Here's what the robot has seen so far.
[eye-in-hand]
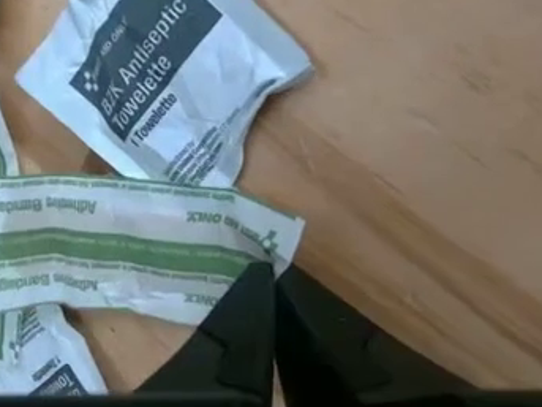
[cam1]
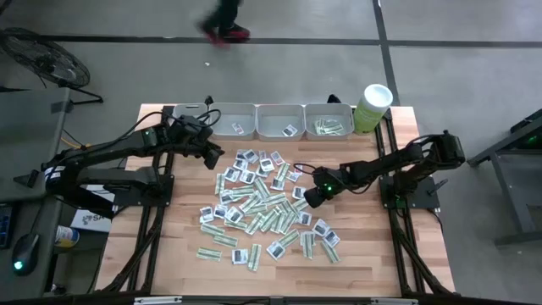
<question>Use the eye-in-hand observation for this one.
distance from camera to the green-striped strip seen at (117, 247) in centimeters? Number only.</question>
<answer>12.4</answer>
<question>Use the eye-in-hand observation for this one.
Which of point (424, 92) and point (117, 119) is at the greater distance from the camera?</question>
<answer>point (117, 119)</answer>
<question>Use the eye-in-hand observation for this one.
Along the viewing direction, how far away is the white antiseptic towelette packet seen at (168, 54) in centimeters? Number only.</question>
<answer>11.0</answer>
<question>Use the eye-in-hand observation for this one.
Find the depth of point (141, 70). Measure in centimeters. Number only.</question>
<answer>11.3</answer>
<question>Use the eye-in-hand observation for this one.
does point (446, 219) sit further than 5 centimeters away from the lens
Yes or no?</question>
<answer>yes</answer>
